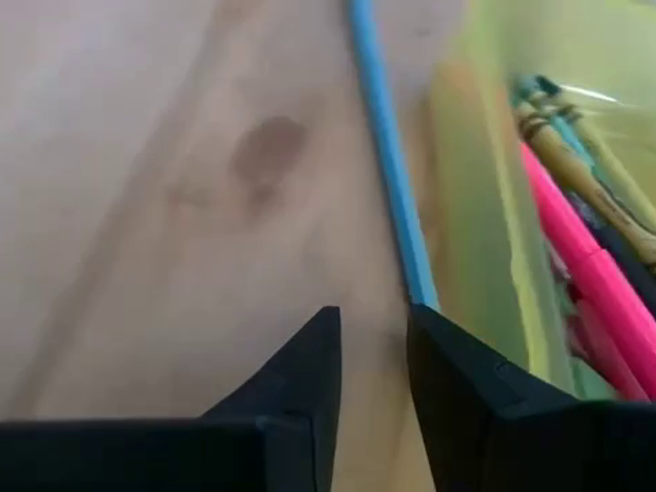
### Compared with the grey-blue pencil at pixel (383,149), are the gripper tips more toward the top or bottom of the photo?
The gripper tips are nearer the bottom of the photo than the grey-blue pencil at pixel (383,149).

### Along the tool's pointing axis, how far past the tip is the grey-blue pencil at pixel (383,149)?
That'd be 4.8 centimetres.

